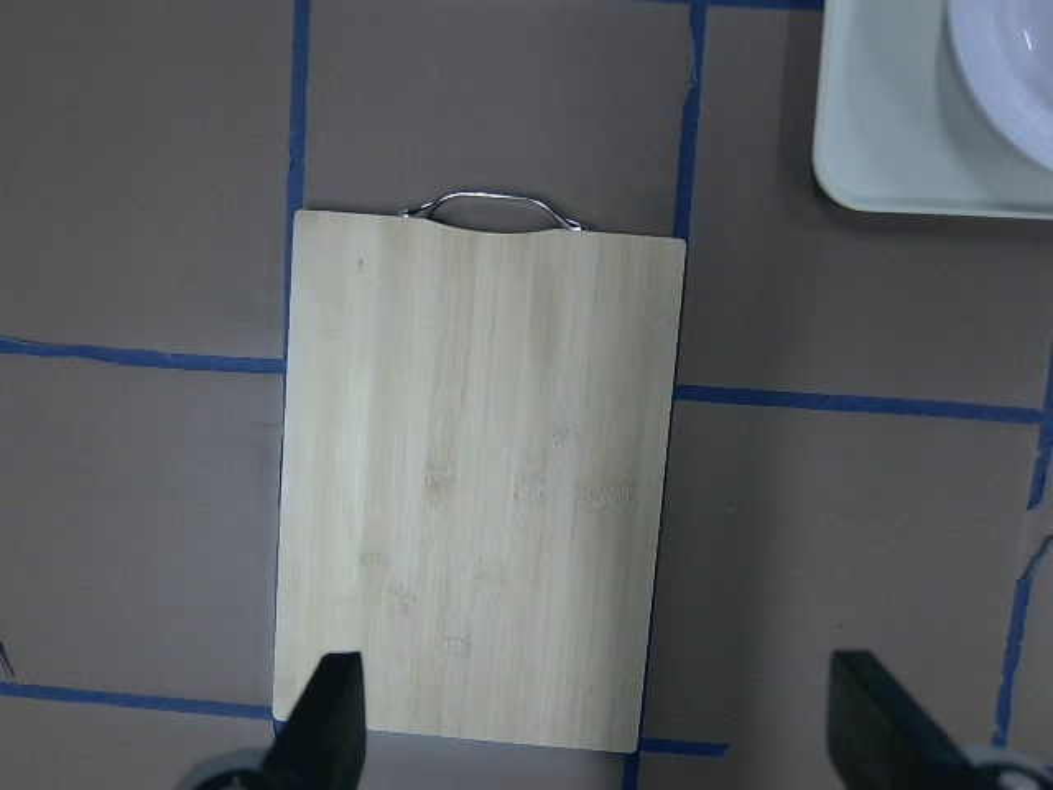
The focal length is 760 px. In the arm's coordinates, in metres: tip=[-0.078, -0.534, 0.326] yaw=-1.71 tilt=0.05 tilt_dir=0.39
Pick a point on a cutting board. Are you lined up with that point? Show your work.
Cutting board: pixel (481, 379)
Spot straight below the gripper: (568, 452)
Error right in the image: about -0.054 m
Error up in the image: about 0.048 m
Image right, in the arm's axes = (cos(yaw), sin(yaw)) = (cos(-1.71), sin(-1.71)) = (-0.139, -0.990)
Image up, in the arm's axes = (-sin(yaw), cos(yaw)) = (0.990, -0.139)
Move = error right * image right + error up * image up = -0.054 * (-0.139, -0.990) + 0.048 * (0.990, -0.139) = (0.055, 0.047) m
Target = tip + move = (-0.078, -0.534) + (0.055, 0.047) = (-0.023, -0.487) m
Length of the move = sqrt(0.055^2 + 0.047^2) = 0.072 m
Lined up (within 0.02 m)? 0.072 >= 0.02, so no
